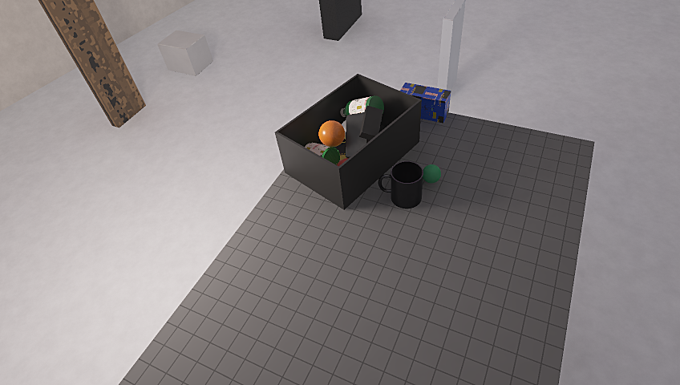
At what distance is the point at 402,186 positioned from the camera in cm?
122.9

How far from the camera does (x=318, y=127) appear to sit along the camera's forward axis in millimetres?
1460

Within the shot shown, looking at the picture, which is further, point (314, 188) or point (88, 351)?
point (88, 351)

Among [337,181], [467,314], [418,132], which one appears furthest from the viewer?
[418,132]

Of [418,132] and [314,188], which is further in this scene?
[418,132]

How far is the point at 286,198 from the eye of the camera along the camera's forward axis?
1366 millimetres

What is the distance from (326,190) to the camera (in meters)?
1.315

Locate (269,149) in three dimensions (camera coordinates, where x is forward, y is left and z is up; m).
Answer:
(2.571, 0.412, 0.249)

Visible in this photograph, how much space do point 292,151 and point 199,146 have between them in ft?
4.955

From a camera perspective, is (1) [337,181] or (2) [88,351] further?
(2) [88,351]

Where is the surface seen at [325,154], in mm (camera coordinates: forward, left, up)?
(1340, 45, 115)

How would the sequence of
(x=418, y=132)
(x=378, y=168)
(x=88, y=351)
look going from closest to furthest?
(x=378, y=168)
(x=418, y=132)
(x=88, y=351)

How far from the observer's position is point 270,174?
95.58 inches

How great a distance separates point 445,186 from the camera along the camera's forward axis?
1.341 m

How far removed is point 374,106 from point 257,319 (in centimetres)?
72.0

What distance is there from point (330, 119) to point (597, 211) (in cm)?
139.7

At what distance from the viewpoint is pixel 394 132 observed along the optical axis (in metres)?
1.331

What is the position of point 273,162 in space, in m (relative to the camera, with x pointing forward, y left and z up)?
(2.493, 0.376, 0.169)

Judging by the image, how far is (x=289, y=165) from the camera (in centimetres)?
139.0

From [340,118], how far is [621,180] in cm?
153.4

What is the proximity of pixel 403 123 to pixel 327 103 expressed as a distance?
0.862ft

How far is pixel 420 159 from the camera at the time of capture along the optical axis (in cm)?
143.1

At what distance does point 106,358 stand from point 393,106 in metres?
1.502
